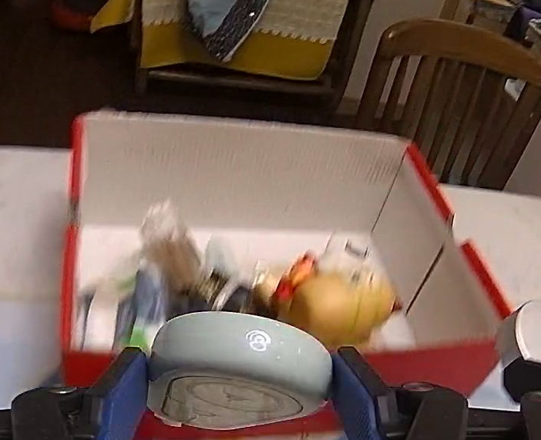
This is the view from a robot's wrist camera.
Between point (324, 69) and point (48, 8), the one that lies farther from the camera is point (48, 8).
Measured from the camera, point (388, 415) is 0.3 feet away.
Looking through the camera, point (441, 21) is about 3.6 feet away.
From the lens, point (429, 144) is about 4.2 feet away.
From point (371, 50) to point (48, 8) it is 5.1 feet.
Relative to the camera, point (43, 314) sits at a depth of 1.3 feet.
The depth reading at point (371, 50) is 7.0 feet.
